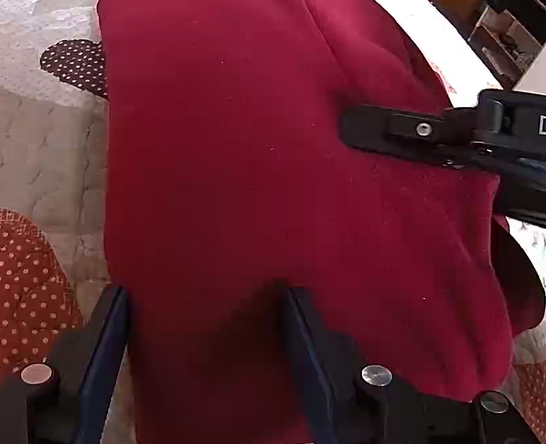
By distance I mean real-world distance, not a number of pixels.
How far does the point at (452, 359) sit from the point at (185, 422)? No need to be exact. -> Best guess: 10 cm.
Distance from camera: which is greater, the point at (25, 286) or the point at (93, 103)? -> The point at (93, 103) is deeper.
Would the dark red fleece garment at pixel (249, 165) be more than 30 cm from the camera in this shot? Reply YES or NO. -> NO
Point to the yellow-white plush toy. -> I don't see any yellow-white plush toy in this image.
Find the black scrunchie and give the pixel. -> I don't see the black scrunchie anywhere in the frame.
